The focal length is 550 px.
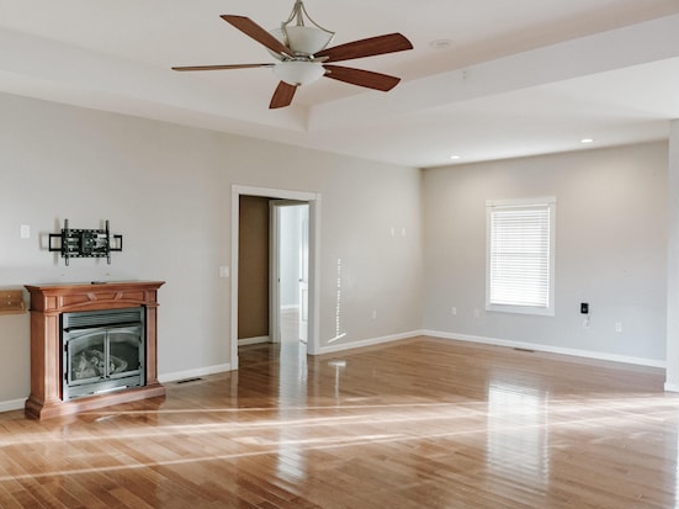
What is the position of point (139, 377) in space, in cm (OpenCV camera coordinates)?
(-187, 116, 517)

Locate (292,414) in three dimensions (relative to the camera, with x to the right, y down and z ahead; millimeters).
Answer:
(-393, 1342, 4624)

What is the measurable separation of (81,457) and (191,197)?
3000 millimetres

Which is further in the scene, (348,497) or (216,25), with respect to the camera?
(216,25)

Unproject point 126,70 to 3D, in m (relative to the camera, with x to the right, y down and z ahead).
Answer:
(-1.82, -1.57, 4.72)

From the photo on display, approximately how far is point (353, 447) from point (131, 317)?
2.49 meters

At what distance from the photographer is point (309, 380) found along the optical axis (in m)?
5.82

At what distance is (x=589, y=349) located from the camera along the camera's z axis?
7128mm

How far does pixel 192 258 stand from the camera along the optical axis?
5.96 meters

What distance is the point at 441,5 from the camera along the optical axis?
3.64m

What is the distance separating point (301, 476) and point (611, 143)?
5.54 metres

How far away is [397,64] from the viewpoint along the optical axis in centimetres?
480

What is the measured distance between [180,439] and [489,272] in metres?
5.42

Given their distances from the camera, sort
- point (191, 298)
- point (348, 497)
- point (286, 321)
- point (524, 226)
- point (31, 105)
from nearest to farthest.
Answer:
point (348, 497), point (31, 105), point (191, 298), point (524, 226), point (286, 321)

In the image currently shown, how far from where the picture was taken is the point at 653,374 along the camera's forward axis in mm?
6200

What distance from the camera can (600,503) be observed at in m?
3.04

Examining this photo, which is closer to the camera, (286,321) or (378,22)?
(378,22)

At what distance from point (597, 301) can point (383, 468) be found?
4.72 m

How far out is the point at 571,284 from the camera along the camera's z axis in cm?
731

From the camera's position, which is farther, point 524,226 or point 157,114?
point 524,226

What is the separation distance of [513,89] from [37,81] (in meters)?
3.81

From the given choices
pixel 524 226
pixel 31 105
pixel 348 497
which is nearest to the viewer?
pixel 348 497

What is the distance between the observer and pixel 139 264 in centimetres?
552
